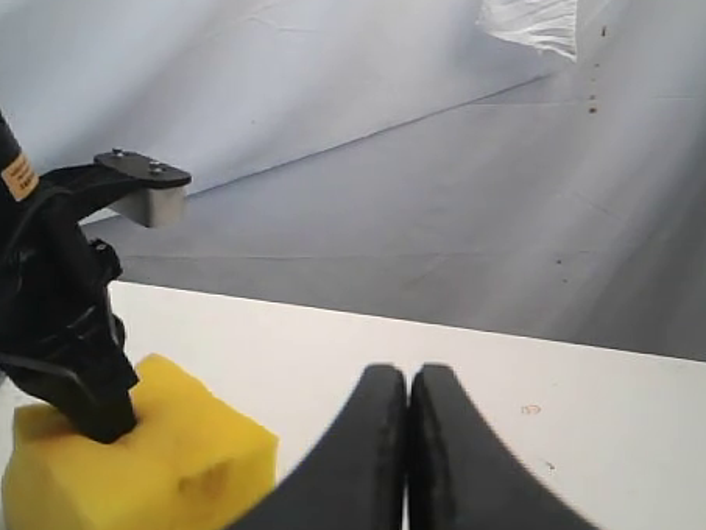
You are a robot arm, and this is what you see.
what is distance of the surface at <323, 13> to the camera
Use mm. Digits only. 943
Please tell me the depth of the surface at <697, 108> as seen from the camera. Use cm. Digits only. 91.1
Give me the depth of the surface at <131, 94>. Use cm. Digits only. 99.0
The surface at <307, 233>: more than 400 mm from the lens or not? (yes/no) yes
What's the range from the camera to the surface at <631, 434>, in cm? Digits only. 54.2
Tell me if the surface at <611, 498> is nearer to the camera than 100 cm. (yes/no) yes
